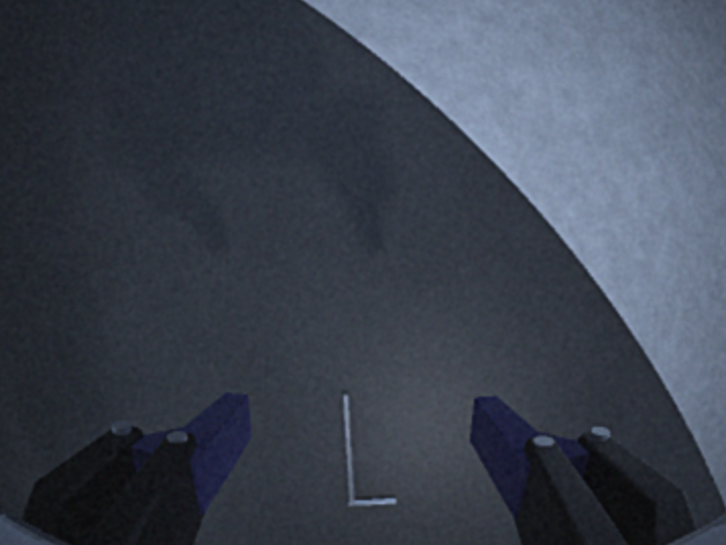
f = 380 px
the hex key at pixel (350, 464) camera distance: 19.4cm.
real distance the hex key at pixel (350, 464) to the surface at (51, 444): 22.2cm.
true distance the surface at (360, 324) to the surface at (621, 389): 18.4cm.
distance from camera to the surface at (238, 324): 18.9cm.
